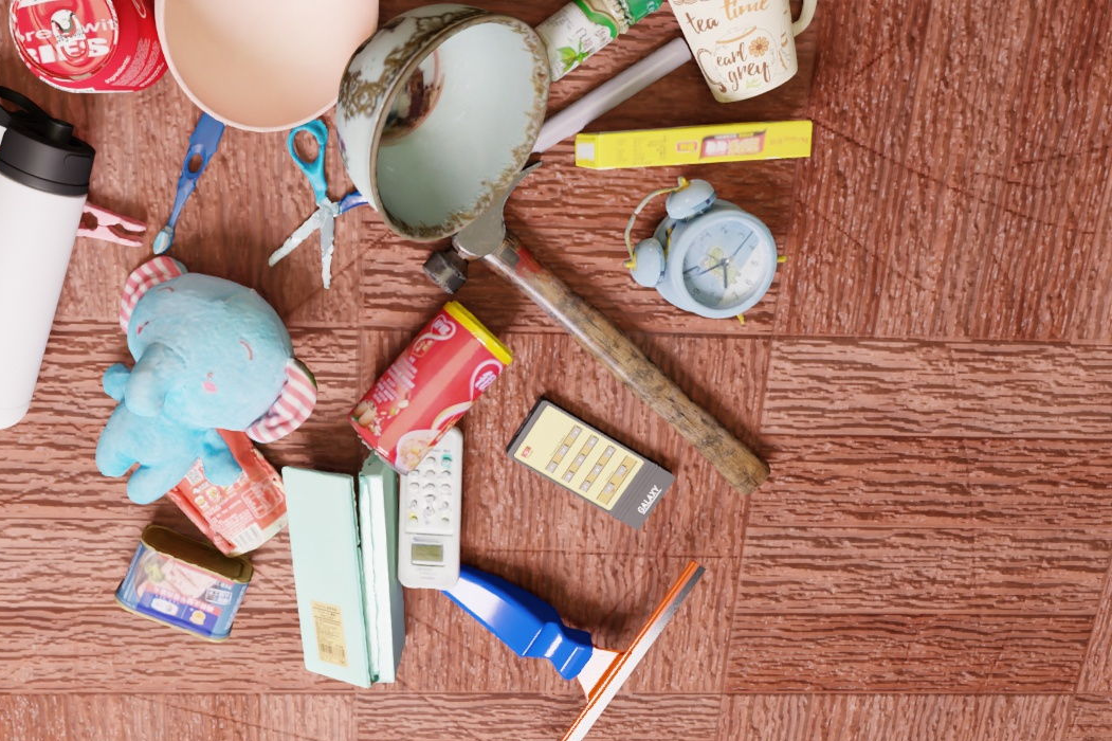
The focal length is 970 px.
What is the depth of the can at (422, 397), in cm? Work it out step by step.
Edges: (484, 325), (373, 450)
Physical span across the line of sight ≈ 12.7 cm
Span in pixels = √((484 − 373)² + (450 − 325)²) = 167 px
Distance from the camera = focal length × physical span / span in pixels = 970 × 12.7 / 167 = 73.8 cm
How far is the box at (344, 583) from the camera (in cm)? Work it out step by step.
Edges: (340, 473), (363, 686)
Physical span across the line of sight ≈ 17.4 cm
Span in pixels = √((363 − 340)² + (686 − 473)²) = 214 px
Distance from the camera = focal length × physical span / span in pixels = 970 × 17.4 / 214 = 78.9 cm
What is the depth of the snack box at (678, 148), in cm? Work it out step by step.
Edges: (574, 152), (811, 137)
Physical span across the line of sight ≈ 17.1 cm
Span in pixels = √((811 − 574)² + (152 − 137)²) = 237 px
Distance from the camera = focal length × physical span / span in pixels = 970 × 17.1 / 237 = 70.0 cm
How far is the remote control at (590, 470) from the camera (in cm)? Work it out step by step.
Edges: (522, 424), (657, 504)
Physical span across the line of sight ≈ 12.9 cm
Span in pixels = √((657 − 522)² + (504 − 424)²) = 157 px
Distance from the camera = focal length × physical span / span in pixels = 970 × 12.9 / 157 = 79.7 cm
